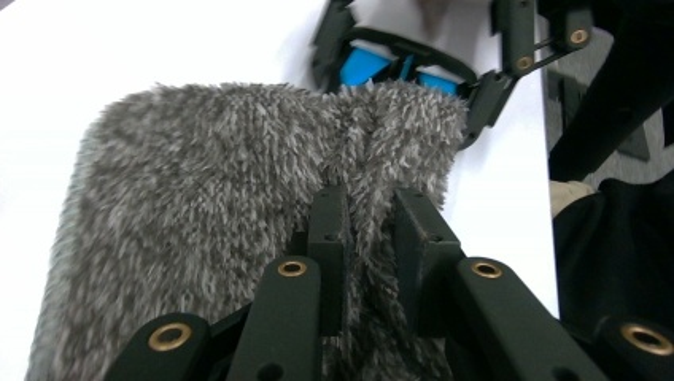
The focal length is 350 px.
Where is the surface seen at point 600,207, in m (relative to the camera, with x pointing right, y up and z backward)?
(0.218, -0.014, -0.284)

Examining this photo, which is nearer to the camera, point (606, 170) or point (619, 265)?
point (619, 265)

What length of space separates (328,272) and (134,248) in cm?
6.2

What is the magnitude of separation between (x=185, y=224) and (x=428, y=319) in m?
0.078

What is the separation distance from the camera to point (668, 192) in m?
0.252

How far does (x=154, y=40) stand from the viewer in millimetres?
191

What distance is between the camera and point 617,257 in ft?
0.768

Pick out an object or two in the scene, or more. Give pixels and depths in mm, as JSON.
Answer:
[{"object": "grey fuzzy cloth", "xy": [197, 197], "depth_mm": 116}]

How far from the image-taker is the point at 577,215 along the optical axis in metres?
0.284

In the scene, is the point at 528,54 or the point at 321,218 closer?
the point at 321,218

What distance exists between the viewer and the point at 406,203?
93mm

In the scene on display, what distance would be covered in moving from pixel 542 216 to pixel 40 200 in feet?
0.724

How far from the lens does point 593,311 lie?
0.213m

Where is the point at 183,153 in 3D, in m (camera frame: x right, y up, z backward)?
(-0.057, 0.014, -0.128)

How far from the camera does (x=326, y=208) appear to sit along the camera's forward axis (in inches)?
3.63

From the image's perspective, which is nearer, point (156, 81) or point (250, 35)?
point (156, 81)

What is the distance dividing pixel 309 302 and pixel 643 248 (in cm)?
27.5

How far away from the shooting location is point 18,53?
0.173 m
